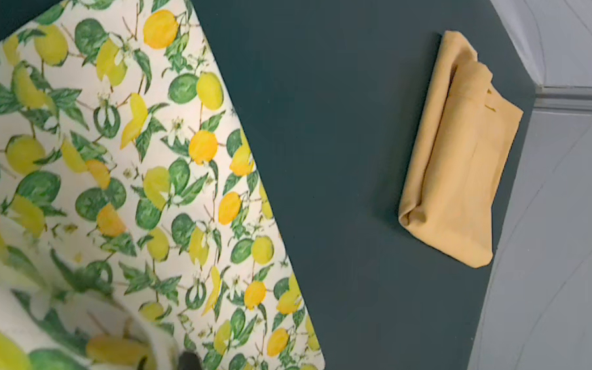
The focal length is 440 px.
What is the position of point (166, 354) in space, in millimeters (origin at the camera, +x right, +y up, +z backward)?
(-28, -34, -92)

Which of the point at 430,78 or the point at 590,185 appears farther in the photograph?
the point at 590,185

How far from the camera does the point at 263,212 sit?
1.158 ft

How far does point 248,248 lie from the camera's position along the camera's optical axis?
0.34m

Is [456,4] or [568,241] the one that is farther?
[568,241]

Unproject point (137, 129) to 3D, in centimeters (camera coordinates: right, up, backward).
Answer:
(-9.5, 3.1, -25.0)

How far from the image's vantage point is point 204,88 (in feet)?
0.94

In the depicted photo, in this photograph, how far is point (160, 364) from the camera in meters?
0.09

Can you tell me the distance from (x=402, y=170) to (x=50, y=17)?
1.335 ft

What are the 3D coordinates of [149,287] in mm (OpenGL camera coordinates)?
(-94, -62, -276)

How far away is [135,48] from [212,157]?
0.09 metres

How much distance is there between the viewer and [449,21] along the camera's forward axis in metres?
0.56

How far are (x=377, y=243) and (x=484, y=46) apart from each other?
304 millimetres

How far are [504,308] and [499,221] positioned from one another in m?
0.12

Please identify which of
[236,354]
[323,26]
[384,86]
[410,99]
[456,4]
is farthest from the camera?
[456,4]

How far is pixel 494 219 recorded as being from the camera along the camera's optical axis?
78.7 centimetres

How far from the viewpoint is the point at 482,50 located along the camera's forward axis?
2.119ft

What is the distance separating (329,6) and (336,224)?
184 millimetres

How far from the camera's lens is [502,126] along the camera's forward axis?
0.66 meters

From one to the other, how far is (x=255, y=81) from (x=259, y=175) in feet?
0.22

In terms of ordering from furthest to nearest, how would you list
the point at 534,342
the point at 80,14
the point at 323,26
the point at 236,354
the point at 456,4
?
the point at 534,342
the point at 456,4
the point at 323,26
the point at 236,354
the point at 80,14

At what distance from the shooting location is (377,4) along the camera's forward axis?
440mm
